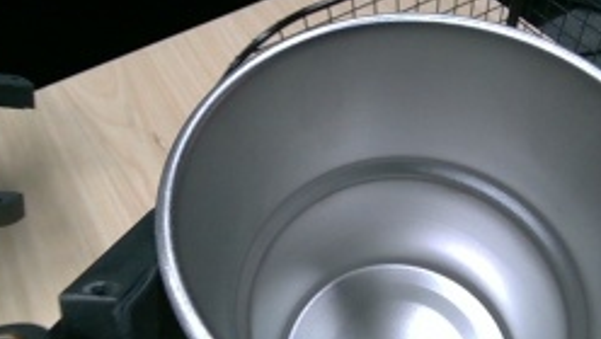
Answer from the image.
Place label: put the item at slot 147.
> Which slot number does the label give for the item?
Slot 147
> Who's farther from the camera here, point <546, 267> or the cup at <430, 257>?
cup at <430, 257>
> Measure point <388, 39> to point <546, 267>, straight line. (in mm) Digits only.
52
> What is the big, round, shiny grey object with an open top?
A metal container
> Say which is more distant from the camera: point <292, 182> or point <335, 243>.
point <335, 243>
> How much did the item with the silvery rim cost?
The photo doesn't show what it cost, so I can't tell.
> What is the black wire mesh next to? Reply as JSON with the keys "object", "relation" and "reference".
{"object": "black wire mesh", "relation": "next to", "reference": "metal container"}
